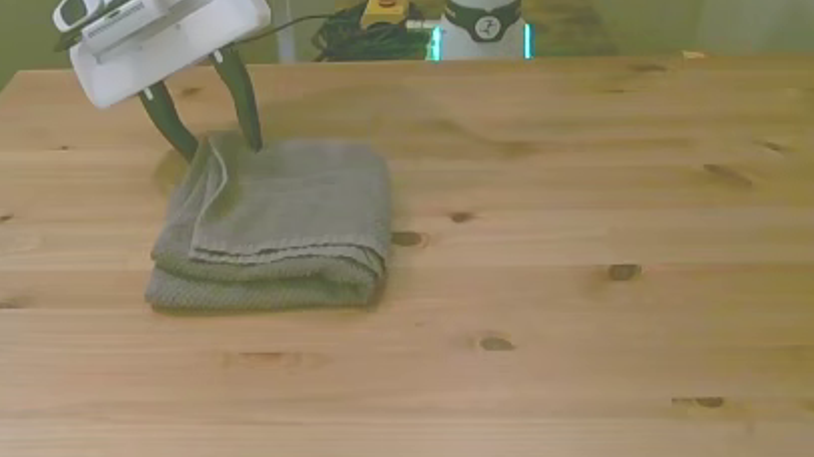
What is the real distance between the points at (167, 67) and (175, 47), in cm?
2.2
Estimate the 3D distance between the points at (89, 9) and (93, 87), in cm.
8.0
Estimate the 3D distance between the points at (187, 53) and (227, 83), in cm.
4.6
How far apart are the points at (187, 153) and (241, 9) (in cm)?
15.7
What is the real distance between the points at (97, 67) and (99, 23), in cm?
4.7
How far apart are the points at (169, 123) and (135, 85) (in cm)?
4.8
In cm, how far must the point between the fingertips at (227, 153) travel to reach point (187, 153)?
3.9
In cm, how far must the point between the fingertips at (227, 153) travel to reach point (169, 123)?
6.3
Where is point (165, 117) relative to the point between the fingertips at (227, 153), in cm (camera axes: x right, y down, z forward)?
-5.9, -3.5, -0.5
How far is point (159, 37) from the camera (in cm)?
73.3
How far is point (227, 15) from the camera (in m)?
0.712
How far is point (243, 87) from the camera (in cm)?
73.5
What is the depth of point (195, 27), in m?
0.722
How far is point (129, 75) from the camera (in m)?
0.749
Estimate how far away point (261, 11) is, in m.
0.716
